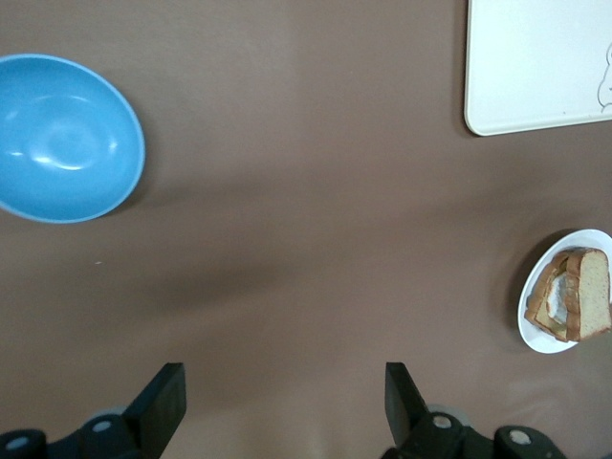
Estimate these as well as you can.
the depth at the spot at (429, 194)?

499 millimetres

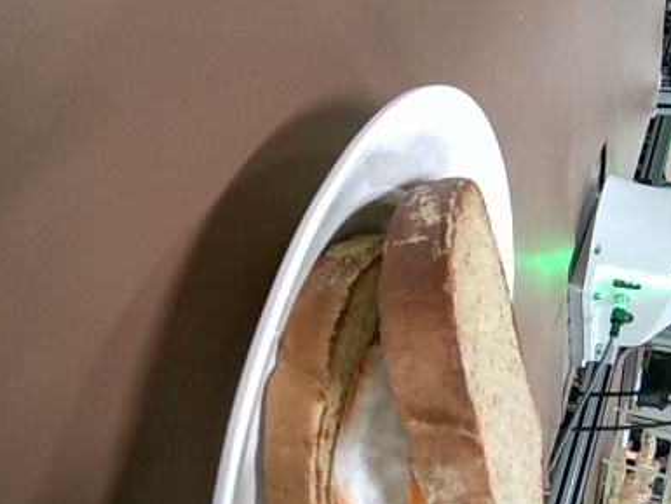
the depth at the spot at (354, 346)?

195 millimetres

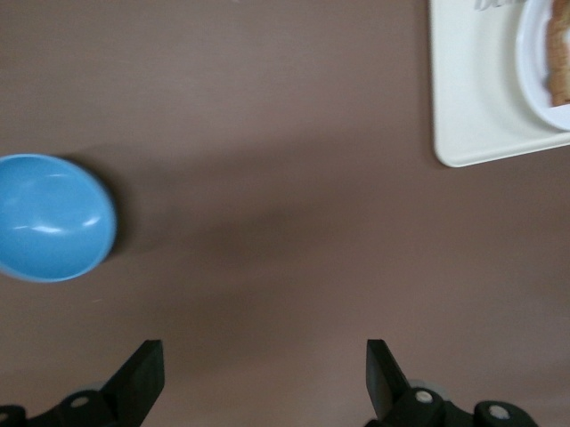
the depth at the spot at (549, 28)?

411 millimetres

